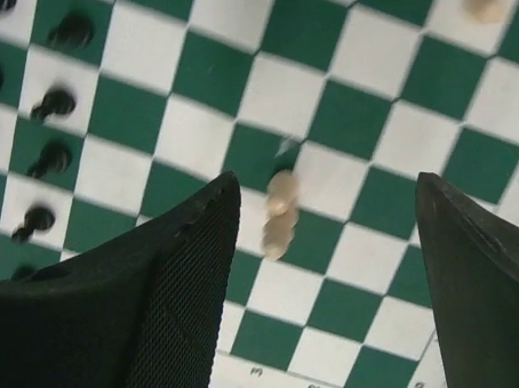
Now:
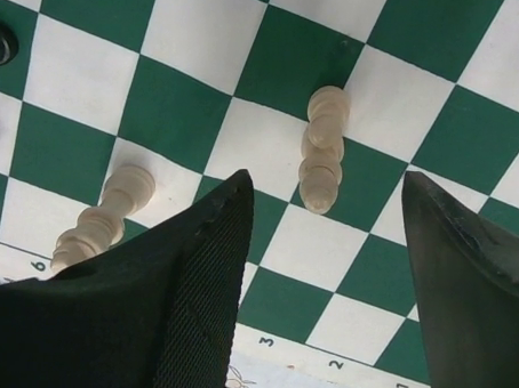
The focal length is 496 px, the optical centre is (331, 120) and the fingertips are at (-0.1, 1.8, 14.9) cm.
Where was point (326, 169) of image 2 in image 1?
[279, 228]
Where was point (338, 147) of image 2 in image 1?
[292, 212]
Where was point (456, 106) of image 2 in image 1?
[373, 179]
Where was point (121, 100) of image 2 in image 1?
[141, 189]
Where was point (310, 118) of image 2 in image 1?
[270, 192]
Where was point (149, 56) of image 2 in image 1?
[159, 159]
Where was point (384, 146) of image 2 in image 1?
[326, 210]
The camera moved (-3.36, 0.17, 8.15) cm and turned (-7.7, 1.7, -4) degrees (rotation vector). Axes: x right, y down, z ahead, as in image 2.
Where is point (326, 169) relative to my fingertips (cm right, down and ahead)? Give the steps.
In image 1: (279, 228)
Lens distortion: small
Without the rotation = (279, 228) rotated by (7.7, -1.7, 4) degrees = (260, 156)
Disparity in x = 260 - 326 = -66 px
Pixels from centre = 260 - 331 = -71 px
Depth = (focal length · move right - pixels from centre · move ahead) / disparity = (496 · (-3.36) - (-71) · 8.15) / (-66) = (-1666.56 - (-578.65)) / (-66) = -1087.91 / (-66) = 16.5 cm
Right of the camera = (x - centre x) · depth / focal length = (326 - 331) · 16.5 / 496 = -0.2 cm
Down from the camera = (y - centre y) · depth / focal length = (169 - 120) · 16.5 / 496 = 1.6 cm
From the fingertips = (right, down, depth) - fingertips = (-0.2, 1.6, 16.5) - (-0.1, 1.8, 14.9) = (-0.1, -0.2, 1.6) cm
If I closed now, would that point be between the fingertips? maybe
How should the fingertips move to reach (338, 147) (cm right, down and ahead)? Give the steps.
In image 1: (292, 212)
Lens distortion: small
Without the rotation = (292, 212) rotated by (7.7, -1.7, 4) degrees = (274, 141)
Disparity in x = 274 - 338 = -64 px
Pixels from centre = 274 - 331 = -57 px
Depth = (focal length · move right - pixels from centre · move ahead) / disparity = (496 · (-3.36) - (-57) · 8.15) / (-64) = (-1666.56 - (-464.55)) / (-64) = -1202.01 / (-64) = 18.8 cm
Right of the camera = (x - centre x) · depth / focal length = (338 - 331) · 18.8 / 496 = 0.3 cm
Down from the camera = (y - centre y) · depth / focal length = (147 - 120) · 18.8 / 496 = 1.0 cm
From the fingertips = (right, down, depth) - fingertips = (0.3, 1.0, 18.8) - (-0.1, 1.8, 14.9) = (0.4, -0.8, 3.9) cm
If I closed now, would that point be between the fingertips? no
